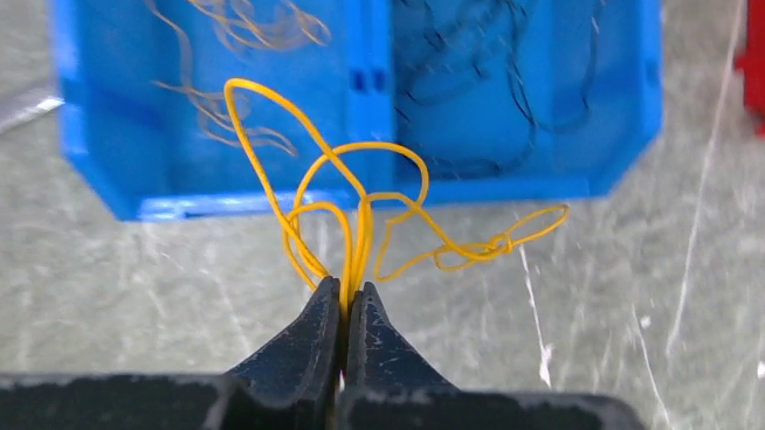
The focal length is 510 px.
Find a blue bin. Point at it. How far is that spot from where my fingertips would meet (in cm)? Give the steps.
Where the fingertips would meet: pixel (353, 290), depth ~ 14.9 cm
Blue bin: pixel (359, 69), depth ~ 25.0 cm
Ahead = object depth - fingertip depth = 25.0 - 14.9 = 10.1 cm
Right of the fingertips ~ -0.1 cm
Down from the fingertips ~ -9.7 cm
Total distance = sqrt(ahead**2 + right**2 + down**2) = sqrt(10.1**2 + (-0.1)**2 + (-9.7)**2) = 14.0 cm
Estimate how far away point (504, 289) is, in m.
0.378
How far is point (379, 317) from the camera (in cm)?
11.1
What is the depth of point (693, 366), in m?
0.393
